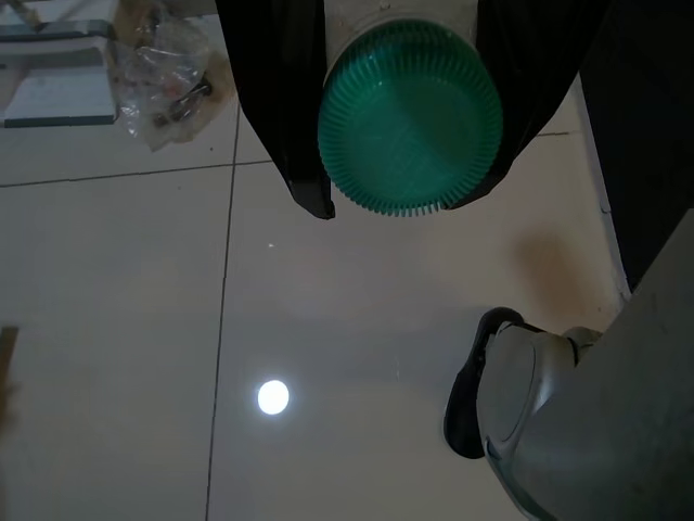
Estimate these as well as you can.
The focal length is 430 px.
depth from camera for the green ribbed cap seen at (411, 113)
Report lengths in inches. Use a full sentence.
The distance between the lens and the green ribbed cap seen at (411, 113) is 2.6 inches.

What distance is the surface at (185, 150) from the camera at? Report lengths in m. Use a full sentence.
From the lens, the surface at (185, 150) is about 0.639 metres away.

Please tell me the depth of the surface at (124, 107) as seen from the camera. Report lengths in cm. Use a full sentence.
Seen from the camera, the surface at (124, 107) lies at a depth of 62.7 centimetres.

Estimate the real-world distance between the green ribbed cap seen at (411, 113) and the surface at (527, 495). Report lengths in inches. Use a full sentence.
Measured in 3D, the distance from the green ribbed cap seen at (411, 113) to the surface at (527, 495) is 8.1 inches.

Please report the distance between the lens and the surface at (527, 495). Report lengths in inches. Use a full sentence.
From where the picture was taken, the surface at (527, 495) is about 8.0 inches away.

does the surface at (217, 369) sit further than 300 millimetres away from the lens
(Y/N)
Y.

